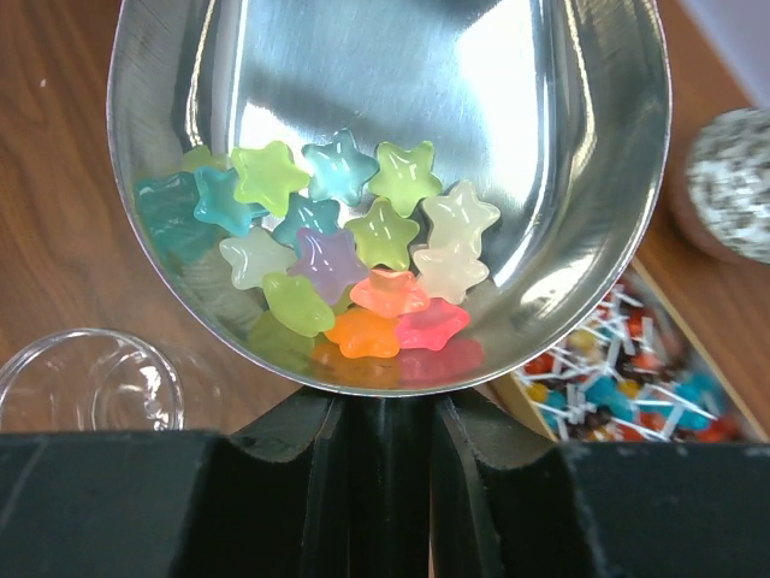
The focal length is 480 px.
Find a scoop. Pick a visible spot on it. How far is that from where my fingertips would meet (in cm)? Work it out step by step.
Where the fingertips would meet: at (390, 353), depth ≈ 14.9 cm
Scoop: at (538, 99), depth ≈ 11.1 cm
Forward = object depth - fingertip depth = 11.1 - 14.9 = -3.8 cm
Right of the fingertips ≈ 3.5 cm
Down from the fingertips ≈ -6.5 cm
Distance = √(forward² + right² + down²) = √((-3.8)² + 3.5² + (-6.5)²) = 8.3 cm
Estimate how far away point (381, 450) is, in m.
0.101
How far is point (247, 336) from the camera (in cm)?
9.7
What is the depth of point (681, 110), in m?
0.398
